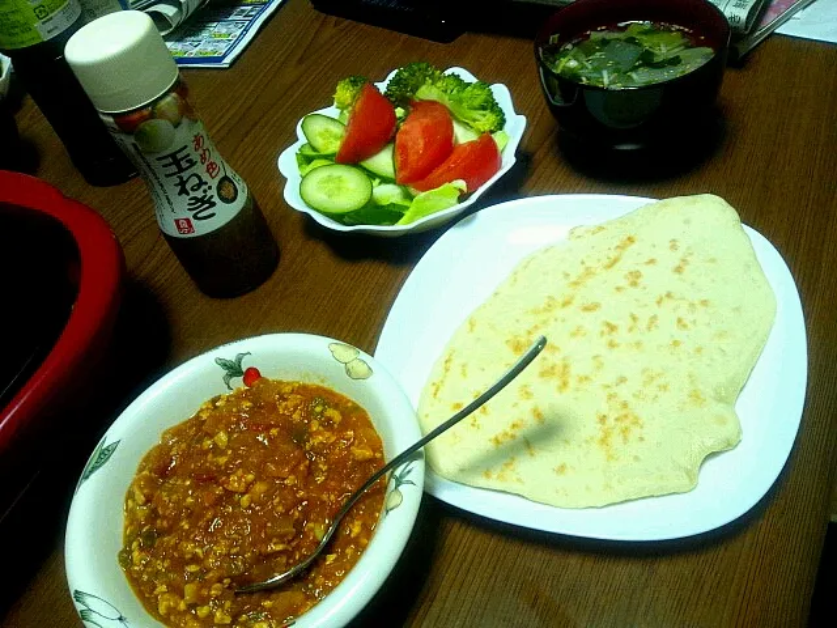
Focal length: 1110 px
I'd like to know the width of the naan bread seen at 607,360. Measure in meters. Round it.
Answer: 0.14 m
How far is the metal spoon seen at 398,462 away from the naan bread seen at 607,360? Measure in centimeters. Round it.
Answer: 13 cm
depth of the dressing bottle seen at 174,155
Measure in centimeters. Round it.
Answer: 59 cm
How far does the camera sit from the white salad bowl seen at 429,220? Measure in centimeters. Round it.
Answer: 65 cm
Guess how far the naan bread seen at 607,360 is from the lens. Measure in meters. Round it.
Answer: 0.58 m
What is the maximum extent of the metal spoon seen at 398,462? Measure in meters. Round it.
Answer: 0.18 m
